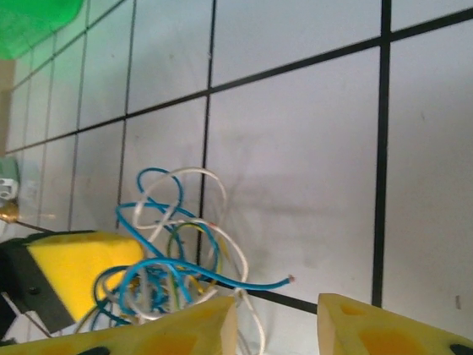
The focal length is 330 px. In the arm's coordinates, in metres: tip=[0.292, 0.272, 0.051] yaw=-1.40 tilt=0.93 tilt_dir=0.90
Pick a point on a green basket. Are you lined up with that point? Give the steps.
Green basket: at (33, 8)
Spot straight below the gripper: (345, 296)
Offset right in the picture ≈ -0.280 m
Offset up in the picture ≈ 0.242 m
Picture right, in the arm's axes = (cos(yaw), sin(yaw)) = (cos(-1.40), sin(-1.40)) = (0.170, -0.985)
Picture up, in the arm's axes = (-sin(yaw), cos(yaw)) = (0.985, 0.170)
Move = offset right × picture right + offset up × picture up = -0.280 × (0.170, -0.985) + 0.242 × (0.985, 0.170) = (0.191, 0.317) m
Target = tip + move = (0.292, 0.272) + (0.191, 0.317) = (0.483, 0.589) m
Length of the move = √(0.191² + 0.317²) = 0.370 m
Lined up (within 0.02 m)? 0.370 ≥ 0.02, so no
